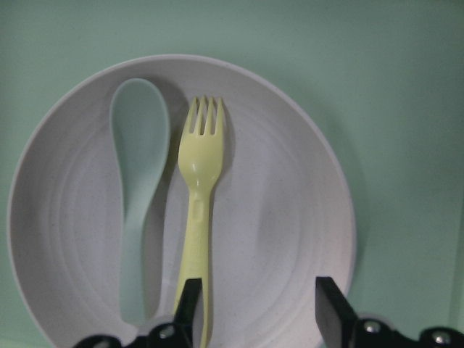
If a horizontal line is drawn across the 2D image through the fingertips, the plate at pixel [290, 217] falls above it.
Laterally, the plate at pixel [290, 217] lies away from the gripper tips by 2.2 cm right.
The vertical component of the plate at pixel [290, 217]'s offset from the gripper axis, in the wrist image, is 2.8 cm up.
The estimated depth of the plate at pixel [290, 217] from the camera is 20.1 cm.
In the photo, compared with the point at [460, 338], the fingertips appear higher.
